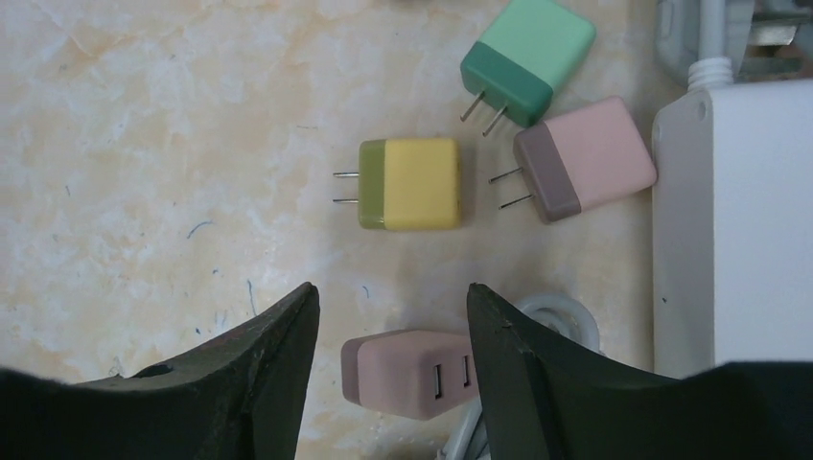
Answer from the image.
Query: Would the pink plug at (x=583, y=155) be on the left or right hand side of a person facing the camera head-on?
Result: Left.
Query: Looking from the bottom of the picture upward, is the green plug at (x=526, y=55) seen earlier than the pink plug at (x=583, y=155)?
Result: No.
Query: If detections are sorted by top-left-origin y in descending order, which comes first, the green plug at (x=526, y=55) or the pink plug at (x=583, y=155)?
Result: The pink plug.
